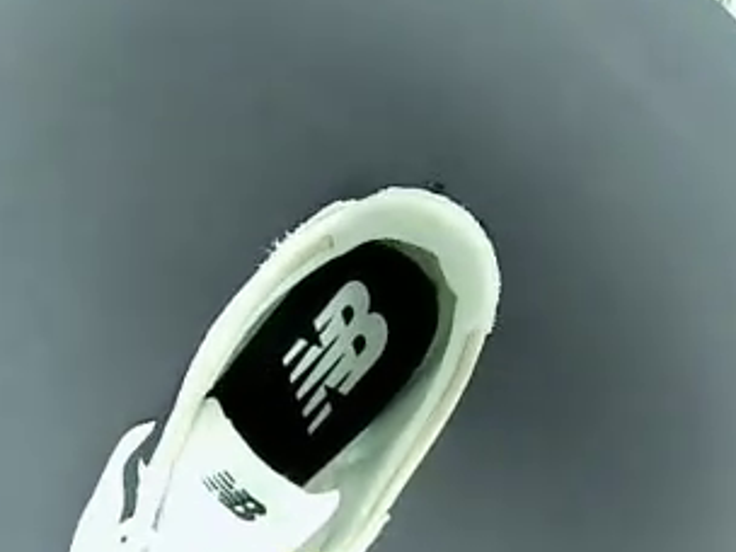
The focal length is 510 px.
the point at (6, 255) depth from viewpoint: 0.241 metres
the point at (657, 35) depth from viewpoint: 0.261 metres
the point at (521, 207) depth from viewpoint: 0.250 metres
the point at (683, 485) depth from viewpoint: 0.242 metres
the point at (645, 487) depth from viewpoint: 0.242 metres
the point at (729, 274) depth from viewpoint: 0.252 metres
